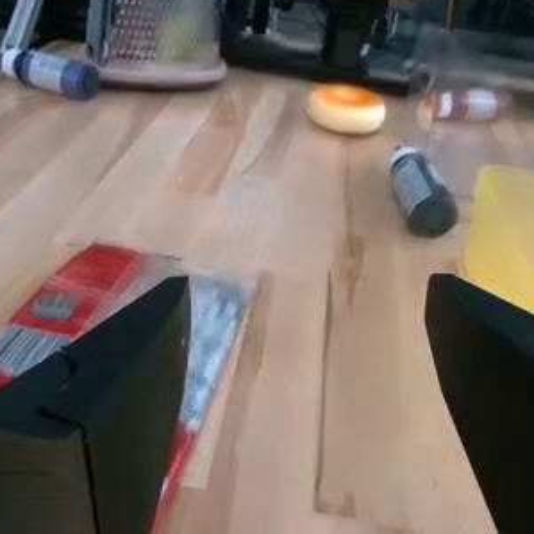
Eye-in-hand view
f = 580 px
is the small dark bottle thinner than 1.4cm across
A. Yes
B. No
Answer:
B
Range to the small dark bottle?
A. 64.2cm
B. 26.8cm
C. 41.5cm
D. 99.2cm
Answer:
C
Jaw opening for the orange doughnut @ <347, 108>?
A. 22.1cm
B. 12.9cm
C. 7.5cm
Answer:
C
